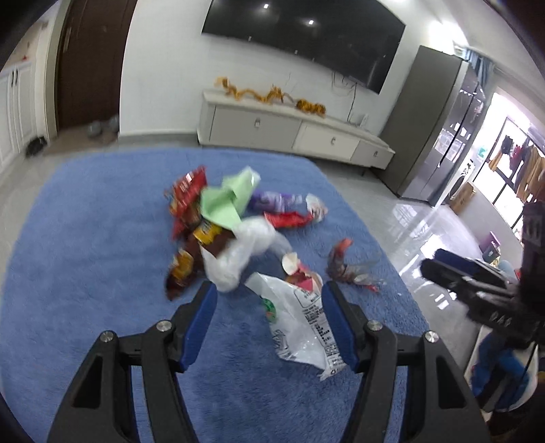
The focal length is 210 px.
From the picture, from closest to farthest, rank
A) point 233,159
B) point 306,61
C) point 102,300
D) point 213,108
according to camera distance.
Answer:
point 102,300 → point 233,159 → point 213,108 → point 306,61

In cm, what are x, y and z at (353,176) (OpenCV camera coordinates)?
(78.4, -49.3, 180.1)

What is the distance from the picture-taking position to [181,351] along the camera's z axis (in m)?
0.063

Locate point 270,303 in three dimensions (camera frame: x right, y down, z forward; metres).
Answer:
(0.001, 0.061, 0.165)

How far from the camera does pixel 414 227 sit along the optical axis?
1.533 m

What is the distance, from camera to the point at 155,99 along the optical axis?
101.7cm

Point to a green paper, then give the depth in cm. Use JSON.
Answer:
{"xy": [228, 200], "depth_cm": 21.5}

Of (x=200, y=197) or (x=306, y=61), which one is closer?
(x=200, y=197)

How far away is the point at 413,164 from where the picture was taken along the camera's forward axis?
5.265 feet

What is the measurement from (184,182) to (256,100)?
1.274 m

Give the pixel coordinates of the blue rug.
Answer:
(85,238)

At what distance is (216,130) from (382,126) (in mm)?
1775

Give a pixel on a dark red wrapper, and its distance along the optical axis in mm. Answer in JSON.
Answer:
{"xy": [344, 269], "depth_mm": 239}

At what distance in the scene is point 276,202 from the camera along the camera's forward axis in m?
0.275

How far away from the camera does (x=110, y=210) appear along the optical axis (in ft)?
0.718

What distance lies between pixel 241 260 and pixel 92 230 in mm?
197

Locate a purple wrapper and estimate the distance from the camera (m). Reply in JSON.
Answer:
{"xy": [272, 200], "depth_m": 0.274}

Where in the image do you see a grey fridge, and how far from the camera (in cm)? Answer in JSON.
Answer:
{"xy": [436, 126], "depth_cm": 128.4}

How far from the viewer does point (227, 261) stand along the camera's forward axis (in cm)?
17.7

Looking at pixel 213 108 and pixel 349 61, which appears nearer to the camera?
pixel 213 108

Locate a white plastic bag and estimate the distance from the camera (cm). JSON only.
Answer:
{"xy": [299, 326], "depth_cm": 15.6}

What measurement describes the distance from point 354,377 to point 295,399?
6.8 cm

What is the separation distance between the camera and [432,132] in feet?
4.372
